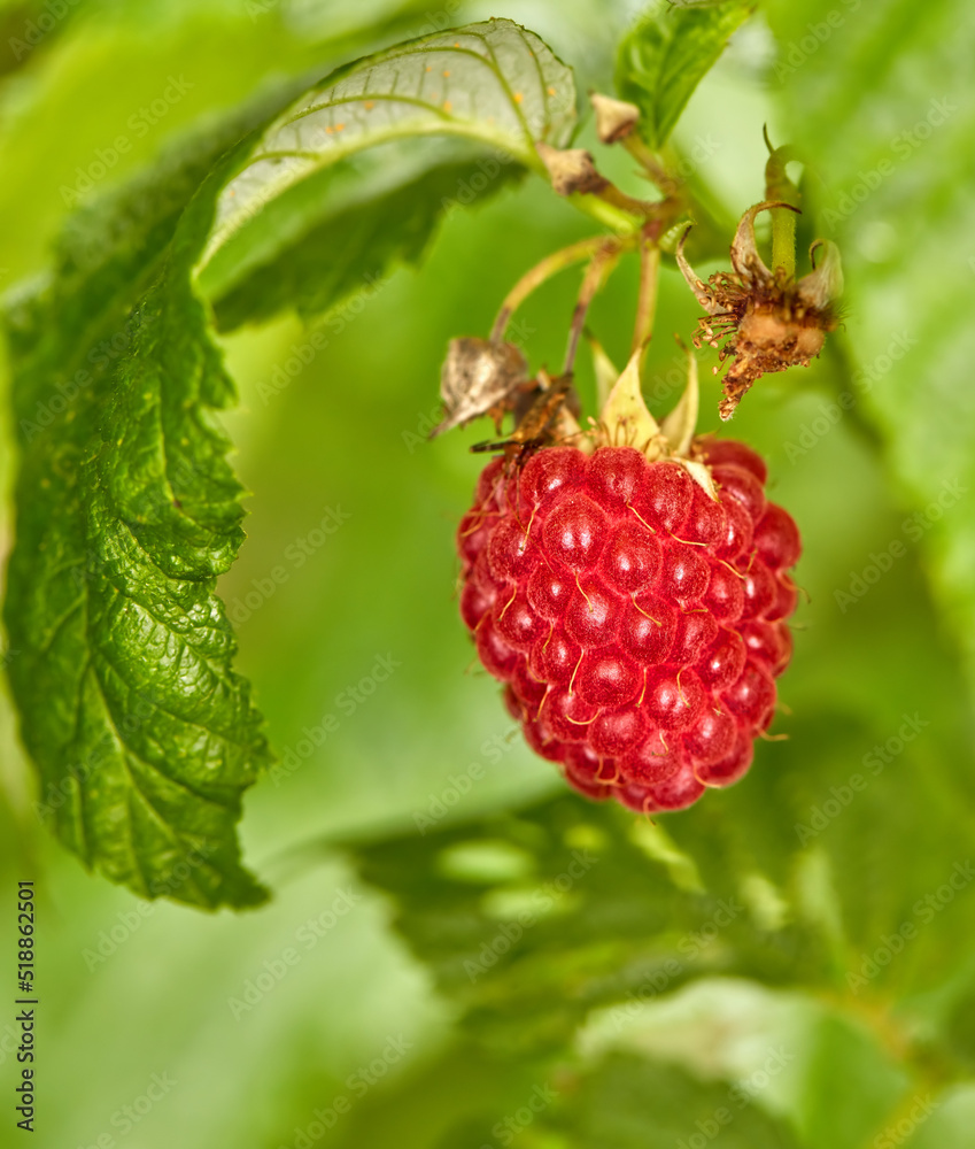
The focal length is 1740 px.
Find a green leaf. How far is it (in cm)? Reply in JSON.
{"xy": [566, 916], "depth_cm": 14.5}
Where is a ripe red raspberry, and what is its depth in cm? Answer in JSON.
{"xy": [633, 612], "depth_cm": 9.7}
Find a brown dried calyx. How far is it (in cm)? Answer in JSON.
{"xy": [764, 309], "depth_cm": 9.1}
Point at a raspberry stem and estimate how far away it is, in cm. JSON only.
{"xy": [588, 295], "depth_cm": 9.9}
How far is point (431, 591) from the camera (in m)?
0.17
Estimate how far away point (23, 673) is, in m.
0.11
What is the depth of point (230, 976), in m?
0.19
